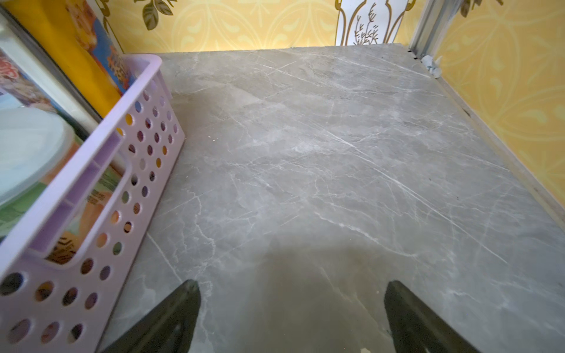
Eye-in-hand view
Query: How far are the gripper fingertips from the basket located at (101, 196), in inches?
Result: 5.1 in
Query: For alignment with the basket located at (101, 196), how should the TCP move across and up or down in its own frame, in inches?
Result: 4.7 in to the left, 0.9 in up
